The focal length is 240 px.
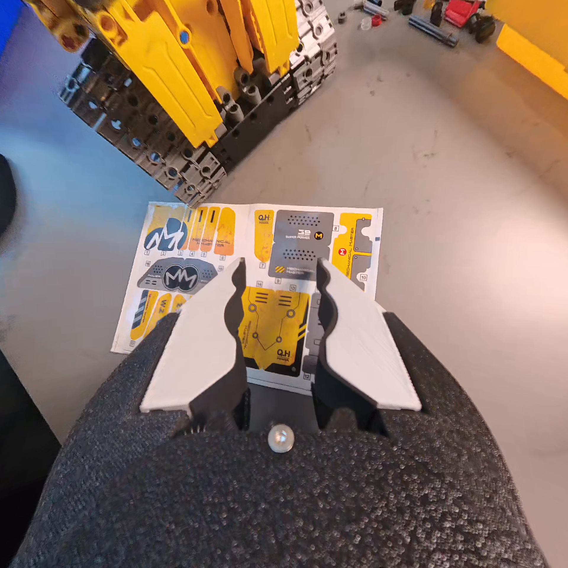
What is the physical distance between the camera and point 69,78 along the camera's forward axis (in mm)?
131

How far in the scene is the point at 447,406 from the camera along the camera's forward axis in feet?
0.202

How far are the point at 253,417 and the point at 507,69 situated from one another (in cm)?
28.8

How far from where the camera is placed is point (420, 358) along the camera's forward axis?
0.244 ft

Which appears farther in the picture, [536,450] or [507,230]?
[507,230]

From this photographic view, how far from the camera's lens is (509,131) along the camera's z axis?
0.153m

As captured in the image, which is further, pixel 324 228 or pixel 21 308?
pixel 21 308

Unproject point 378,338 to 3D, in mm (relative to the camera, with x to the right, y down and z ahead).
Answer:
(32, 19, 82)

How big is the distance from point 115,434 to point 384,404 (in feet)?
0.216

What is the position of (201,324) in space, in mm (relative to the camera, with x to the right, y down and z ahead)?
(-30, 15, 86)

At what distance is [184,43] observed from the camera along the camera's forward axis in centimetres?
11.1

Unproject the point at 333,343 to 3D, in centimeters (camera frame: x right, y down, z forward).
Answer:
(1.6, 2.0, 7.9)

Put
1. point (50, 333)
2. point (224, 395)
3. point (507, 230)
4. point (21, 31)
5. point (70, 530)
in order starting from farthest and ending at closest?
point (21, 31) → point (50, 333) → point (507, 230) → point (224, 395) → point (70, 530)

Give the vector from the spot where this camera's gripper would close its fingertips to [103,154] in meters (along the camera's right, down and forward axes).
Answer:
(-0.175, -0.111, 0.080)

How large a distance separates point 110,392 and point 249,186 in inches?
6.51

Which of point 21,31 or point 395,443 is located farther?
point 21,31

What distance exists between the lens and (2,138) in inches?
10.74

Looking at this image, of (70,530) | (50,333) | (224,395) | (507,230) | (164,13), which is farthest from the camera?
(50,333)

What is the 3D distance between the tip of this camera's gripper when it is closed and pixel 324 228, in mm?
42

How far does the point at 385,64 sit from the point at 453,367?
22.0 cm

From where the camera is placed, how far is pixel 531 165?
0.481 feet

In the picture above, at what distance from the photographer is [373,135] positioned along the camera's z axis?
17.4cm

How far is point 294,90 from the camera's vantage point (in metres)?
0.170

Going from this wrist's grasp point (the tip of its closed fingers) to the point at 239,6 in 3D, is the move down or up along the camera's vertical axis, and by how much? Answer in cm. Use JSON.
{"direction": "up", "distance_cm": 12.0}

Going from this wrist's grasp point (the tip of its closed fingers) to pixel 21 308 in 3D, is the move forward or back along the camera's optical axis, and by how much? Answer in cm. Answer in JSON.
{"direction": "forward", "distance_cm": 6.7}

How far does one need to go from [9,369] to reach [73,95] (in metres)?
0.230

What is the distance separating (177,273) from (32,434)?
0.546ft
